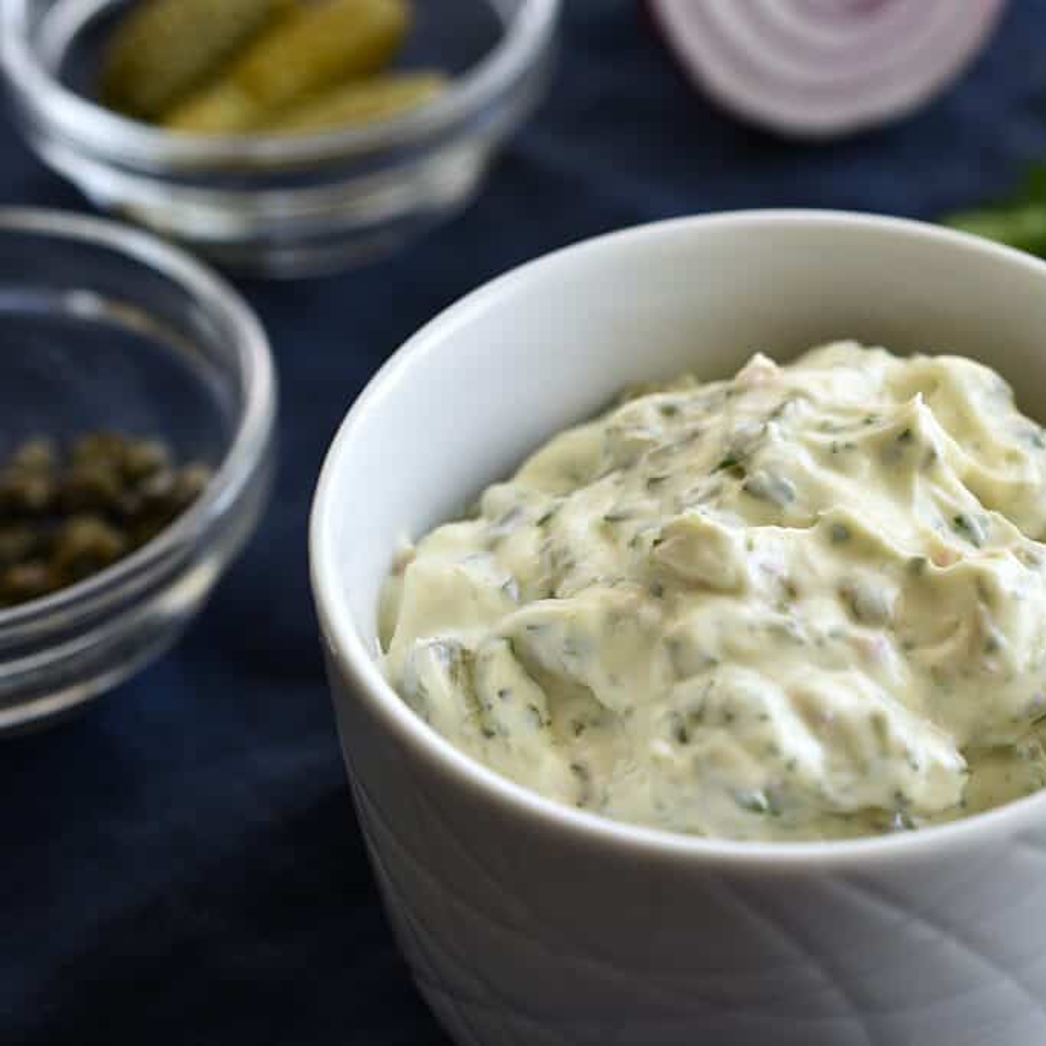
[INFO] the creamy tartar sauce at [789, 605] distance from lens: 313 mm
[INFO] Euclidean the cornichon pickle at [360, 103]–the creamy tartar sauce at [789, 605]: 220 mm
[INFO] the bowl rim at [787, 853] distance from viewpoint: 284 mm
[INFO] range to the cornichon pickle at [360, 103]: 500 mm
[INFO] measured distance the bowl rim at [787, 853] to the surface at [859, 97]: 268 mm
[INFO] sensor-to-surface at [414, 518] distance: 354 mm
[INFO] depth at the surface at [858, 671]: 309 mm
